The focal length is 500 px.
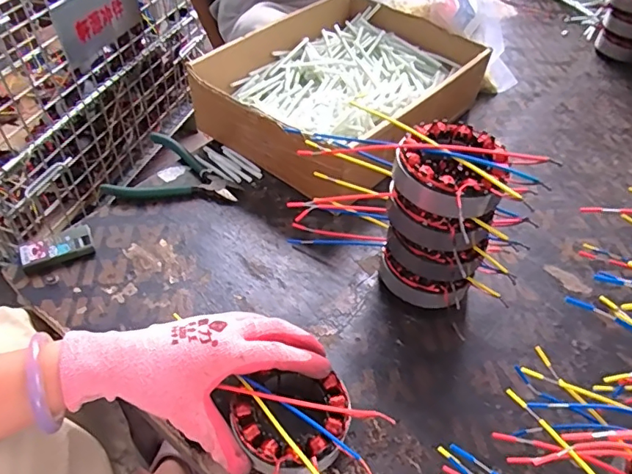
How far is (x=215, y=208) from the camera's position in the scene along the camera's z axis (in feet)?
1.795

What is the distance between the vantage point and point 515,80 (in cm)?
75.3

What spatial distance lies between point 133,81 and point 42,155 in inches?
10.95

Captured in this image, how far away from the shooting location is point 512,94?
29.17 inches

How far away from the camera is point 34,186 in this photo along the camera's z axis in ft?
3.237

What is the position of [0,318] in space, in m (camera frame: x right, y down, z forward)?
(-0.266, 0.068, 0.415)

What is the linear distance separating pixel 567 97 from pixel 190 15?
3.076 ft

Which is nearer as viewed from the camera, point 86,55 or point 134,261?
point 134,261

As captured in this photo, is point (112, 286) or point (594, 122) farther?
point (594, 122)

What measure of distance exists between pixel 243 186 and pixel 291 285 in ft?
0.492

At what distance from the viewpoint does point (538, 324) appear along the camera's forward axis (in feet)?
1.543

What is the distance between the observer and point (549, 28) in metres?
0.890

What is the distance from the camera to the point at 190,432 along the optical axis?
34.4 cm

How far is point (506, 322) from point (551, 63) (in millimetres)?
533

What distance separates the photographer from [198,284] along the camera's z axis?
1.573ft

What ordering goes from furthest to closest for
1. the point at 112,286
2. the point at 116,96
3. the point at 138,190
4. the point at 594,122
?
1. the point at 116,96
2. the point at 594,122
3. the point at 138,190
4. the point at 112,286

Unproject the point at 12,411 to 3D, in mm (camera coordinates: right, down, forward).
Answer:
(-200, 115, 324)

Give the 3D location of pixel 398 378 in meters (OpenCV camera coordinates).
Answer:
(0.069, 0.119, 0.426)

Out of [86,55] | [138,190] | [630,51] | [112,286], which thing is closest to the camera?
[112,286]

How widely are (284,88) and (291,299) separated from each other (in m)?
0.300

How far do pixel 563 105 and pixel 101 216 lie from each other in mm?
638

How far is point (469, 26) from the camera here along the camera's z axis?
0.701 metres

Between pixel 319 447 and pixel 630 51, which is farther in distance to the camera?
pixel 630 51
